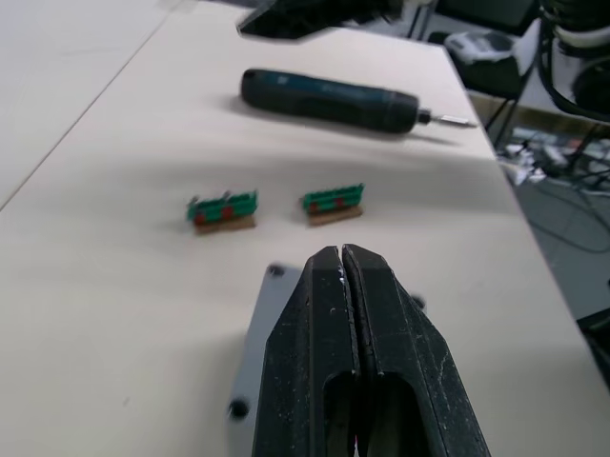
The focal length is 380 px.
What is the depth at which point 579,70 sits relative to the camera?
0.263m

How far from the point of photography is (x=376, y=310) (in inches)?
2.60

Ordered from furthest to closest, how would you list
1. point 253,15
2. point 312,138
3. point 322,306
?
point 312,138, point 253,15, point 322,306

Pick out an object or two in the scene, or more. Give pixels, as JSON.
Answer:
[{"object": "lid", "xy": [251, 354]}]

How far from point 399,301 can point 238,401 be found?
7.8cm

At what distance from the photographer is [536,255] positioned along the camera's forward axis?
0.878 ft

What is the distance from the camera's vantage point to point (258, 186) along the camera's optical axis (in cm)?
27.5

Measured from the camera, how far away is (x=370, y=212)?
274 mm

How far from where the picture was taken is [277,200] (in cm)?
26.8

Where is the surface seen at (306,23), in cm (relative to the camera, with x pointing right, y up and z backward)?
(0.0, 12.8, -23.1)

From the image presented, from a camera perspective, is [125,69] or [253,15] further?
[125,69]

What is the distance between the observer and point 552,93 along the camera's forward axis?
29.0 cm

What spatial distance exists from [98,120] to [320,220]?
0.663 feet

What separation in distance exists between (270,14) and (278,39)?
0.054 ft

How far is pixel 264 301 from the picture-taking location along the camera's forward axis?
0.492 feet

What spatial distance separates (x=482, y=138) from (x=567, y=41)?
0.421ft

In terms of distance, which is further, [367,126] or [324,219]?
[367,126]

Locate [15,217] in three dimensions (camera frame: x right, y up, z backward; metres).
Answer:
(-0.175, 0.007, -0.222)
